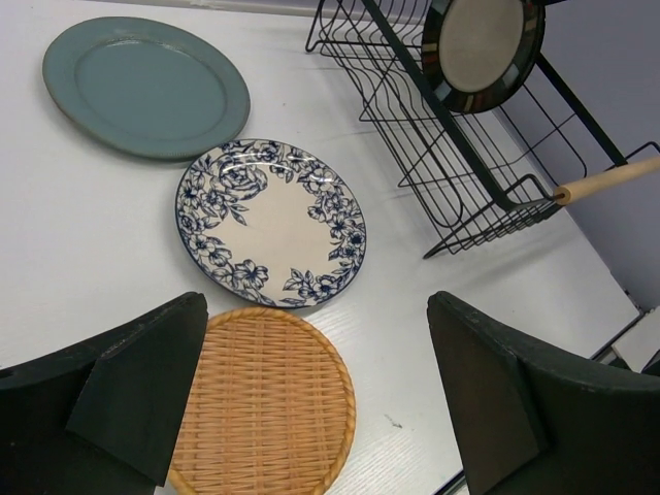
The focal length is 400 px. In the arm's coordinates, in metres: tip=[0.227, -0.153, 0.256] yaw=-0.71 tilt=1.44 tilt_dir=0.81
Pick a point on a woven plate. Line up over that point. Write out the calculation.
Woven plate: at (269, 423)
Spot straight below the gripper: (218, 408)
Gap right in the picture ≈ 0.046 m
Gap up in the picture ≈ -0.009 m
Picture right, in the arm's axes = (cos(yaw), sin(yaw)) = (cos(-0.71), sin(-0.71)) = (0.758, -0.652)
Picture up, in the arm's axes = (-sin(yaw), cos(yaw)) = (0.652, 0.758)
Move = gap right × picture right + gap up × picture up = 0.046 × (0.758, -0.652) + (-0.009) × (0.652, 0.758) = (0.029, -0.037) m
Goal = tip + move = (0.227, -0.153) + (0.029, -0.037) = (0.256, -0.190) m
Distance to move = √(0.029² + (-0.037)²) = 0.047 m
Lined up before the move (within 0.02 m)? 0.047 ≥ 0.02, so no
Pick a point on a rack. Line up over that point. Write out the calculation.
Rack: at (475, 170)
Spot straight below the gripper: (218, 408)
Gap right in the picture ≈ 0.215 m
Gap up in the picture ≈ 0.230 m
Picture right, in the arm's axes = (cos(yaw), sin(yaw)) = (cos(-0.71), sin(-0.71)) = (0.758, -0.652)
Picture up, in the arm's axes = (-sin(yaw), cos(yaw)) = (0.652, 0.758)
Move = gap right × picture right + gap up × picture up = 0.215 × (0.758, -0.652) + 0.230 × (0.652, 0.758) = (0.313, 0.034) m
Goal = tip + move = (0.227, -0.153) + (0.313, 0.034) = (0.540, -0.119) m
Distance to move = √(0.313² + 0.034²) = 0.315 m
Lined up before the move (within 0.02 m)? 0.315 ≥ 0.02, so no
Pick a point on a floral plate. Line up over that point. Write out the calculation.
Floral plate: at (271, 222)
Spot straight below the gripper: (218, 408)
Gap right in the picture ≈ 0.033 m
Gap up in the picture ≈ 0.202 m
Picture right, in the arm's axes = (cos(yaw), sin(yaw)) = (cos(-0.71), sin(-0.71)) = (0.758, -0.652)
Picture up, in the arm's axes = (-sin(yaw), cos(yaw)) = (0.652, 0.758)
Move = gap right × picture right + gap up × picture up = 0.033 × (0.758, -0.652) + 0.202 × (0.652, 0.758) = (0.157, 0.132) m
Goal = tip + move = (0.227, -0.153) + (0.157, 0.132) = (0.384, -0.021) m
Distance to move = √(0.157² + 0.132²) = 0.205 m
Lined up before the move (within 0.02 m)? 0.205 ≥ 0.02, so no
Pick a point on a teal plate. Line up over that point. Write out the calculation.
Teal plate: at (140, 83)
Spot straight below the gripper: (218, 408)
Gap right in the picture ≈ -0.140 m
Gap up in the picture ≈ 0.353 m
Picture right, in the arm's axes = (cos(yaw), sin(yaw)) = (cos(-0.71), sin(-0.71)) = (0.758, -0.652)
Picture up, in the arm's axes = (-sin(yaw), cos(yaw)) = (0.652, 0.758)
Move = gap right × picture right + gap up × picture up = -0.140 × (0.758, -0.652) + 0.353 × (0.652, 0.758) = (0.124, 0.359) m
Goal = tip + move = (0.227, -0.153) + (0.124, 0.359) = (0.351, 0.206) m
Distance to move = √(0.124² + 0.359²) = 0.380 m
Lined up before the move (within 0.02 m)? 0.380 ≥ 0.02, so no
